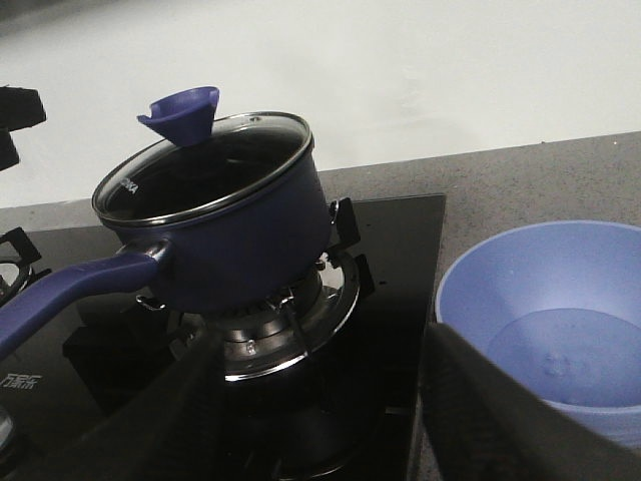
To be in line with the light-blue bowl at (546, 322), the fingertips should slide 15.0 cm to the right.
To be in line with the long blue handle at (71, 296), the fingertips should slide 12.9 cm to the left.
Looking through the camera, the light-blue bowl at (546, 322) is about 33.0 cm away.
